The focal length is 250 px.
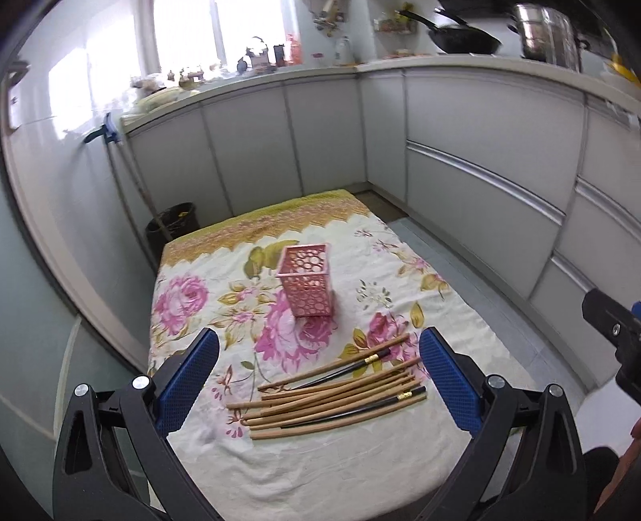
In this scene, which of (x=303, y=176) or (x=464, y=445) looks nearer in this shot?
(x=464, y=445)

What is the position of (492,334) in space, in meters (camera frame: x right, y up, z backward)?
(0.275, -0.115, -0.314)

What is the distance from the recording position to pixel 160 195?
101.5 centimetres

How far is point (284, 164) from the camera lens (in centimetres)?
118.8

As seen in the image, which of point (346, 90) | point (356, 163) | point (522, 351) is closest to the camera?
point (522, 351)

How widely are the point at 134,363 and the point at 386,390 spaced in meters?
0.53

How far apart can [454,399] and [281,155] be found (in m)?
1.26

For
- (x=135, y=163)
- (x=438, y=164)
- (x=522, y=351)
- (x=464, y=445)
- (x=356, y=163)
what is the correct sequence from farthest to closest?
1. (x=356, y=163)
2. (x=135, y=163)
3. (x=438, y=164)
4. (x=522, y=351)
5. (x=464, y=445)

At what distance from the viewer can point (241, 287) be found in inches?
19.41

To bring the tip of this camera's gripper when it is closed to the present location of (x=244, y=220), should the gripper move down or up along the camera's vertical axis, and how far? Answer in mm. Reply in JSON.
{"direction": "up", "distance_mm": 157}

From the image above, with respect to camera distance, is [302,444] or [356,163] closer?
[302,444]

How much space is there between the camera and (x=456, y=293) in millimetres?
398

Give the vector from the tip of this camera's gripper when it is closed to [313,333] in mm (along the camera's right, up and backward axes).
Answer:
(-11, -80, -256)

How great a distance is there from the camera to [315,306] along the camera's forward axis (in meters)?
0.40

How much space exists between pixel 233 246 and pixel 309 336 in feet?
1.11

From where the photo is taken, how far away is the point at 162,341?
15.49 inches

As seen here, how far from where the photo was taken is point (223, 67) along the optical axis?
120.4 centimetres

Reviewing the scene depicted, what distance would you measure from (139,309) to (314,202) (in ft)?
2.32

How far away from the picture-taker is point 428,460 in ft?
0.66

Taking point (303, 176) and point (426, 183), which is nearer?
point (426, 183)

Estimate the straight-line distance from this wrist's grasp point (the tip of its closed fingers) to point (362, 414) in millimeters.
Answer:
217

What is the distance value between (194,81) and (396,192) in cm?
149.0

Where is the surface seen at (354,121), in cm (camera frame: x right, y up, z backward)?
(18.2, 75.5, -117.0)

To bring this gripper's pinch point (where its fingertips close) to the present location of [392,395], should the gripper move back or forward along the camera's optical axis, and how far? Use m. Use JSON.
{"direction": "forward", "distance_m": 0.152}

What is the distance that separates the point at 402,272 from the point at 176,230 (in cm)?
84.7

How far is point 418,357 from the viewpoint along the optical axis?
314mm

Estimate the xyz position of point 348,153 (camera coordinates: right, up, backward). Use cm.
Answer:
(15.4, 60.2, -127.3)
